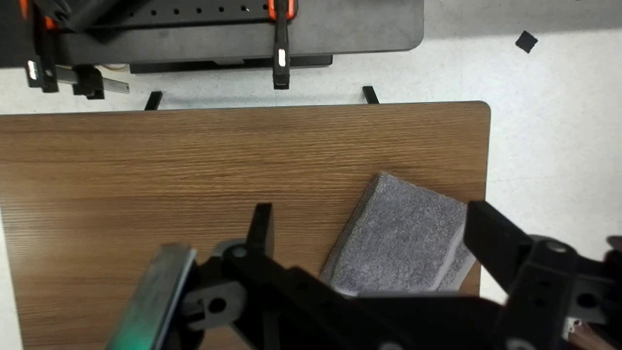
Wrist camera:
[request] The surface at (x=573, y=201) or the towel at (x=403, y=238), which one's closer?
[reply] towel at (x=403, y=238)
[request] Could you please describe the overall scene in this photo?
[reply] The camera looks down on a brown wood-grain tabletop with a grey, fabric-like item lying on it. Black gripper parts reach in from the bottom of the view, and a dark surface with black and orange equipment is at the top. A pale floor is visible around the table.
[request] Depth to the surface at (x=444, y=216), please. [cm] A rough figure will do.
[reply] 49
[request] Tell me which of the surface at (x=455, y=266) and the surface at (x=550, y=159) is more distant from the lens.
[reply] surface at (x=550, y=159)
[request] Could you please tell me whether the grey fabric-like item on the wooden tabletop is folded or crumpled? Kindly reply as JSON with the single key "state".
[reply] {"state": "folded"}
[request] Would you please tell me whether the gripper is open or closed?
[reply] The gripper is open.
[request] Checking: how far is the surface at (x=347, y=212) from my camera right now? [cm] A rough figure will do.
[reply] 50
